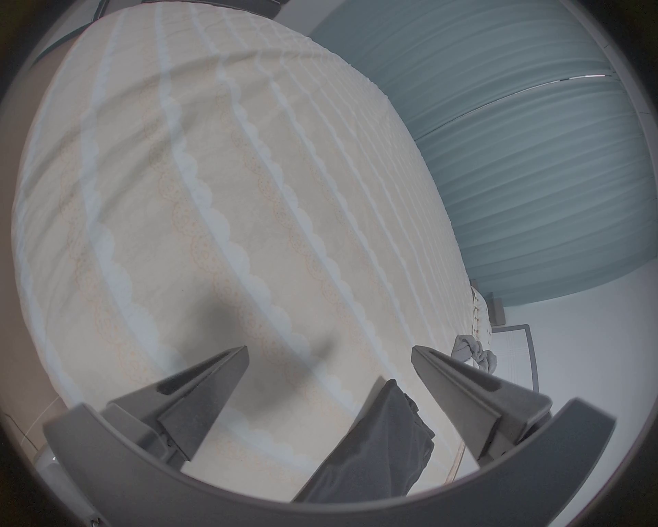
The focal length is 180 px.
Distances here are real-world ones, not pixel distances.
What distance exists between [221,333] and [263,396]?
0.058 meters

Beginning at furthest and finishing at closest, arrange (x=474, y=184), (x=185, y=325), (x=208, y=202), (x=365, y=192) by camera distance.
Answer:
(x=474, y=184) > (x=365, y=192) > (x=208, y=202) > (x=185, y=325)

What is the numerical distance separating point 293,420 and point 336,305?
4.47 inches

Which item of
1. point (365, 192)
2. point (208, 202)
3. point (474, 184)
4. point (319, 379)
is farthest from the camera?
point (474, 184)

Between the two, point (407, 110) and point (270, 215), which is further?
point (407, 110)

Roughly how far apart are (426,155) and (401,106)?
454 millimetres

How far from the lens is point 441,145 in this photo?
1.057 metres

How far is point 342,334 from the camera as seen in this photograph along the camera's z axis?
0.177m

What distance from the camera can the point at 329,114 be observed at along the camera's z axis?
0.261 meters

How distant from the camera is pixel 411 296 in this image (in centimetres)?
30.6

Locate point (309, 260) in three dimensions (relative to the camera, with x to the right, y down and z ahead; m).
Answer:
(-0.018, -0.003, 0.169)

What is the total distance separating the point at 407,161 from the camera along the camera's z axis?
56.3 cm

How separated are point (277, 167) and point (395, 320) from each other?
0.257m

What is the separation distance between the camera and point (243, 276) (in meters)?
0.124

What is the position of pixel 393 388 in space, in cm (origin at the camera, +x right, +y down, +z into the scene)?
(8.2, 15.7, 18.8)

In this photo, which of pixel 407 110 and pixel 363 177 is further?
pixel 407 110

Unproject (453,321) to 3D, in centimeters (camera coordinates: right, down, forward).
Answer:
(43.7, 20.2, 52.8)

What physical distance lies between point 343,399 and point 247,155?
0.260 metres

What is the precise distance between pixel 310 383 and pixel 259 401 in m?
0.048

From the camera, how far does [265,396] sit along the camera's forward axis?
0.110 m

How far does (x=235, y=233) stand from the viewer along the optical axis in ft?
0.412

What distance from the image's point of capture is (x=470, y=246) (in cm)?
127.7
